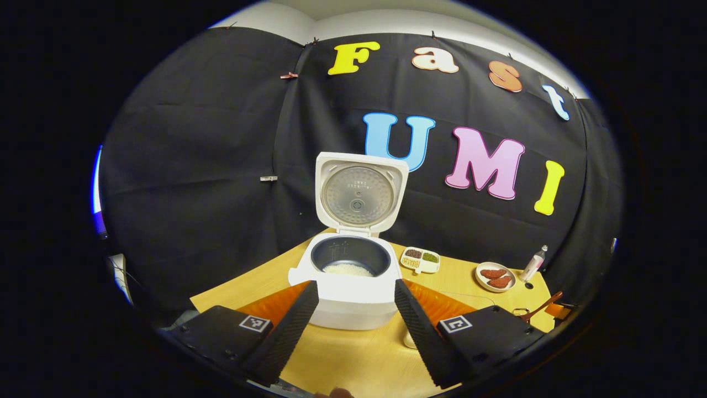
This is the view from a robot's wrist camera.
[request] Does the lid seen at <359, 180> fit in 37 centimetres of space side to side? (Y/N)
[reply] Y
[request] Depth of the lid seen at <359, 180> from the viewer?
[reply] about 45.7 centimetres
